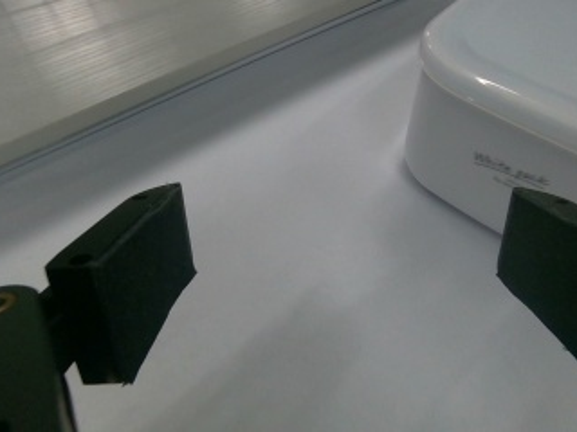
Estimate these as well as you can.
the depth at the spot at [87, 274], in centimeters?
The z-distance from the camera to the spot at [87, 274] is 6.9cm.
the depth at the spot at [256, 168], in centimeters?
The z-distance from the camera to the spot at [256, 168] is 18.8cm.
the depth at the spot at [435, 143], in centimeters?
The z-distance from the camera to the spot at [435, 143] is 15.5cm.
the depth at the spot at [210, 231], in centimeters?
The z-distance from the camera to the spot at [210, 231] is 16.7cm.
